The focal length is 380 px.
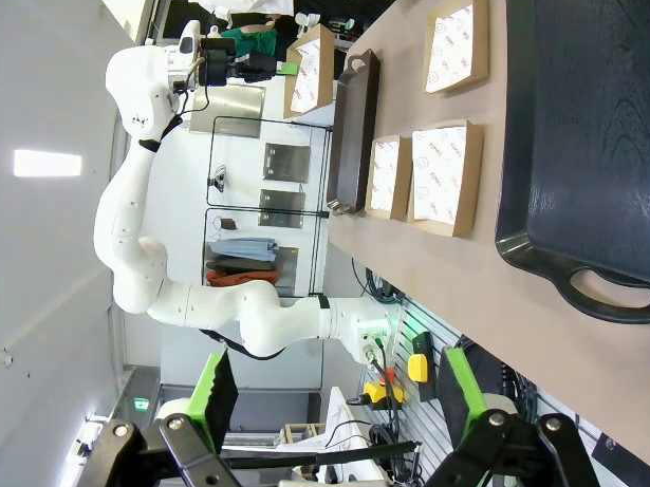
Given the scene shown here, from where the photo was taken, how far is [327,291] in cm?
431.7

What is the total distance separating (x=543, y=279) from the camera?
32.0cm

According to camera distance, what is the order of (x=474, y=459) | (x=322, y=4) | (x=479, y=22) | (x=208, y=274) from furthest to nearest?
(x=208, y=274), (x=322, y=4), (x=479, y=22), (x=474, y=459)

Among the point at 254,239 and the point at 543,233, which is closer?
the point at 543,233

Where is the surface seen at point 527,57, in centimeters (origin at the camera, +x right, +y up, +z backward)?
(20.8, 19.3, -32.5)

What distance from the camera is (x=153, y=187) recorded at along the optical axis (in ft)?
13.08

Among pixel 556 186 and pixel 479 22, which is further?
pixel 479 22

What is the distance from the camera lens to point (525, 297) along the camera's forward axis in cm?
34.3

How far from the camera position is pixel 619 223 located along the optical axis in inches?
9.19

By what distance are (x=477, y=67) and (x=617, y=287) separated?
31.2 cm

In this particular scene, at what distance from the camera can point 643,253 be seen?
0.692ft

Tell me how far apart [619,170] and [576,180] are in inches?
1.91

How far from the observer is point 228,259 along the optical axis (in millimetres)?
4119

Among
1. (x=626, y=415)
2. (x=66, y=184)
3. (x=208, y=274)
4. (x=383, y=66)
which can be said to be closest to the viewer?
(x=626, y=415)

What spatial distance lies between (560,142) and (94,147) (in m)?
3.78

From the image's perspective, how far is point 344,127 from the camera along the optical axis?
1030mm

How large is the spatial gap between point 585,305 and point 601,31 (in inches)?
9.28

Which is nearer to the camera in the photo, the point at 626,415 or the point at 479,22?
the point at 626,415

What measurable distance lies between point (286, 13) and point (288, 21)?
1.531 feet

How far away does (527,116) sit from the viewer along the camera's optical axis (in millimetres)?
334

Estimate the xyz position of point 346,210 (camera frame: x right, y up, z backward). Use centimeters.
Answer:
(5.1, 7.9, -92.5)

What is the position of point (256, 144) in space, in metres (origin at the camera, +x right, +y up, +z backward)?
(-0.767, 1.109, -4.145)

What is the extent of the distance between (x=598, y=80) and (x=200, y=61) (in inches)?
22.98
